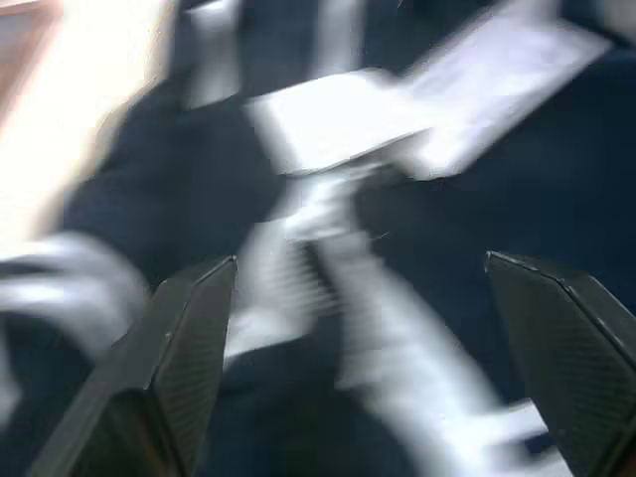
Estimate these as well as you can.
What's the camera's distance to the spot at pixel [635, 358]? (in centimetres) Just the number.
5.6
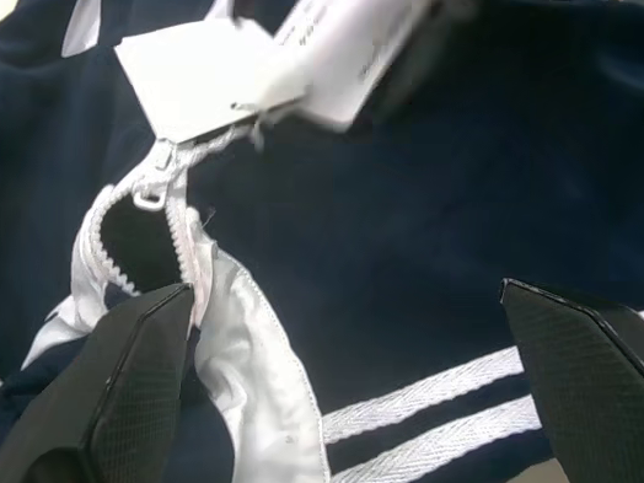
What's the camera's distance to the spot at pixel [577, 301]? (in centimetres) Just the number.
8.1
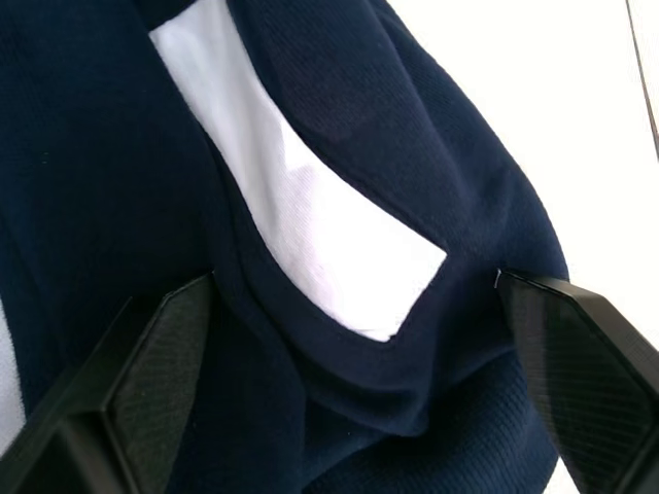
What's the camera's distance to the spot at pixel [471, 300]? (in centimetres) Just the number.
9.6
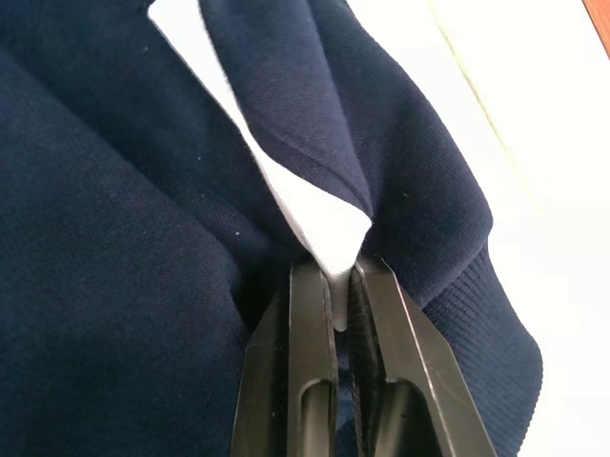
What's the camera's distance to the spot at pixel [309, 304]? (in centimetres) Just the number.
6.8
